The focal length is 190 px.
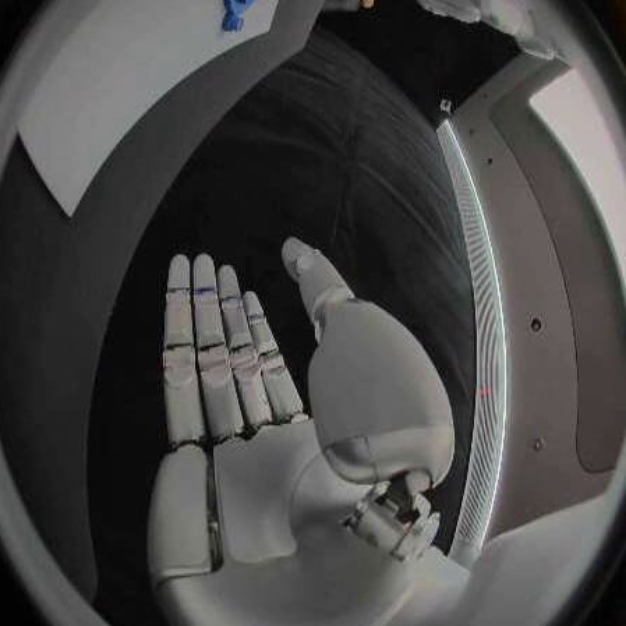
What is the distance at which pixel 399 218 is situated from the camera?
0.97 meters

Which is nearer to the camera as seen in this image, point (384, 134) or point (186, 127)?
point (186, 127)

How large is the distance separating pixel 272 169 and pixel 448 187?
6.714 ft

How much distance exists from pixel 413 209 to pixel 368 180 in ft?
1.30

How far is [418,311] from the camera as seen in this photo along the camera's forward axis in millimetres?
907

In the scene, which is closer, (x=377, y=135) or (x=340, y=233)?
(x=340, y=233)

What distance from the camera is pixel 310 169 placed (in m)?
0.74

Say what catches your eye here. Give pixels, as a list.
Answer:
- board (134, 75)

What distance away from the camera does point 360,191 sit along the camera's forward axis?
2.815 ft

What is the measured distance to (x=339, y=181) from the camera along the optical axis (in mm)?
802

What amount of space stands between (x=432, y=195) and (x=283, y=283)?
1.52 m

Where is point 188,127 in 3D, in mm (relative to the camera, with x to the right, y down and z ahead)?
(-167, -202, 173)

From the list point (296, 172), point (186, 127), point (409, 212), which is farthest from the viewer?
point (409, 212)

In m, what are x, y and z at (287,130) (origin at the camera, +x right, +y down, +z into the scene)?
(-0.114, -0.692, 0.724)

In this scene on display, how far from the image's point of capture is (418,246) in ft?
3.34

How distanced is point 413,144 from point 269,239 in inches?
69.20

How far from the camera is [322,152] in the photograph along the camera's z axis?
0.79m

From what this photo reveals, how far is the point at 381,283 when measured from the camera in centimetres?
80.6
